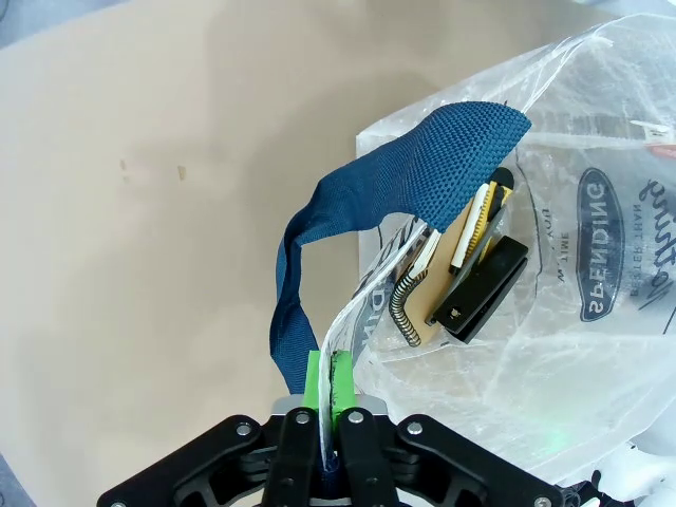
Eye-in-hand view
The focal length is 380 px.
How far apart are the spot at column 129, row 463 and the spot at column 190, row 420 in real space, point to point? (in mm) No need to be exact.
Answer:
103 mm
Tell me how far into the scene the spot at column 129, row 463 sits, measured from the camera. (in mm) No need to be exact.
Answer:
359 mm
Does the spot at column 83, row 98 lie beyond 500 mm of the camera? Yes or no?
Answer:
No
Let me know the depth of the spot at column 55, row 372. (in mm) No need to be exact.
Answer:
320 mm
Of the spot at column 16, row 121 and the spot at column 190, row 420, which sits deeper in the scene?
Answer:
The spot at column 190, row 420
